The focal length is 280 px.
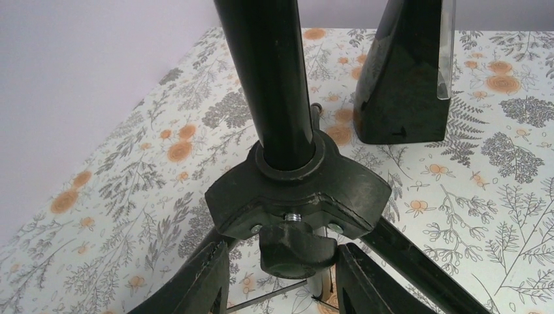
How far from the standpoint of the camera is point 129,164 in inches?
17.21

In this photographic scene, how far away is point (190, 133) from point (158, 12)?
10.78 inches

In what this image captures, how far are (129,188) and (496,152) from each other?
0.484 metres

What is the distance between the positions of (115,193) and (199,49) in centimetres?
37.5

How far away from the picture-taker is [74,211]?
0.397 m

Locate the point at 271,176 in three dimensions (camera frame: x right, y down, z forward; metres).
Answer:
(-0.002, 0.007, 0.098)

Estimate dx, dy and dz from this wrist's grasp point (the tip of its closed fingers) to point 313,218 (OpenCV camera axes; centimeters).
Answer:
(1.0, -1.3, 0.3)

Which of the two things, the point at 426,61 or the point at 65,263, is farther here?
the point at 65,263

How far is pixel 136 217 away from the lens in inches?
14.59

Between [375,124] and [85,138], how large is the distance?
0.450 metres

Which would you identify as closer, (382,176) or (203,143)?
(382,176)

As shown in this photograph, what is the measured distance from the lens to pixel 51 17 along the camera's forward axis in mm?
386

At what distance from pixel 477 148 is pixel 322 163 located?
13.24 inches

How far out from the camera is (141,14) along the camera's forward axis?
1.684 ft

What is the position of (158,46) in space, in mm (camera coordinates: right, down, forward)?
(-239, -218, 561)

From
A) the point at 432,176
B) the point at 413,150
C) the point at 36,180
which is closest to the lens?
the point at 432,176

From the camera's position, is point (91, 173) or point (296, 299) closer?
point (296, 299)

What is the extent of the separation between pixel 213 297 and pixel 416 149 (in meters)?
0.345

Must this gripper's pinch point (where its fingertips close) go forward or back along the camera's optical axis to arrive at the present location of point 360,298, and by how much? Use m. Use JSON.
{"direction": "back", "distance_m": 0.026}

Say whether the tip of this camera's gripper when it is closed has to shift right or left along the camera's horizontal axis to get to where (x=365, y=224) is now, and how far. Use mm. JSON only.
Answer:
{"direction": "right", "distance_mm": 27}

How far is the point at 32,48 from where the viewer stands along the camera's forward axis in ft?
1.222

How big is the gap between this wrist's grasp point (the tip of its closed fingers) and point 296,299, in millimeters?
208

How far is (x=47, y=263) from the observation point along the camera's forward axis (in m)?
0.350

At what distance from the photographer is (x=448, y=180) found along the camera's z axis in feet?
1.064

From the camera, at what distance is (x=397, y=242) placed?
0.110 meters

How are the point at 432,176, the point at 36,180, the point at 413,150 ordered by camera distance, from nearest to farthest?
the point at 432,176
the point at 413,150
the point at 36,180

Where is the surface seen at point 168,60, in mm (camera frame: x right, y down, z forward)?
(-231, -201, 591)
